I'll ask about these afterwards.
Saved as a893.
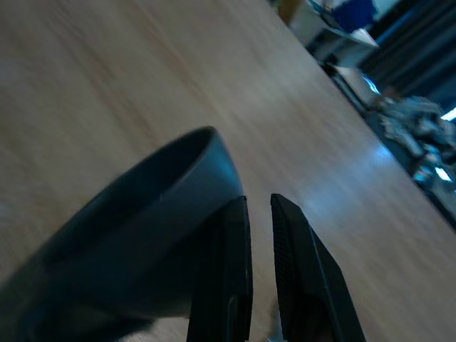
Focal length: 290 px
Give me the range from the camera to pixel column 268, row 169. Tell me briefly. Roughly 27.7 cm from the viewpoint.
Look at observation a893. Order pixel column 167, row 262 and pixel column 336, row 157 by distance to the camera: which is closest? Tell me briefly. Pixel column 167, row 262, by the look of it.
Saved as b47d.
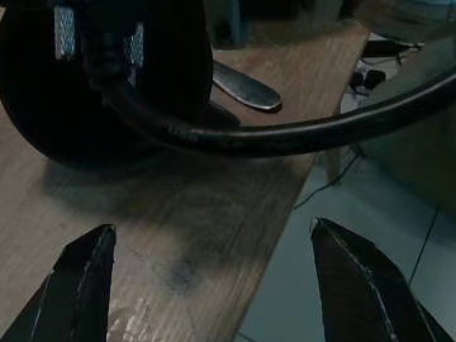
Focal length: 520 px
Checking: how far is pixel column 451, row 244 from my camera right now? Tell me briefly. It's 102.7 cm away.
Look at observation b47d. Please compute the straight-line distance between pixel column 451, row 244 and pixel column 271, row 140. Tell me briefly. Straight line: 100.3 cm.
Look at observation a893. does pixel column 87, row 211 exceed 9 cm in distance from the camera Yes.
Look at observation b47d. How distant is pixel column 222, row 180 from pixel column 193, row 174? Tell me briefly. They're about 1.4 cm apart.
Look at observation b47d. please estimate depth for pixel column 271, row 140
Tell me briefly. 12.3 cm, roughly.
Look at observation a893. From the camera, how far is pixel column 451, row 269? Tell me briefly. Somewhere near 42.2 cm.
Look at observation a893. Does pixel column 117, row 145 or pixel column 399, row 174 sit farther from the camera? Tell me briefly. The farther one is pixel column 399, row 174.
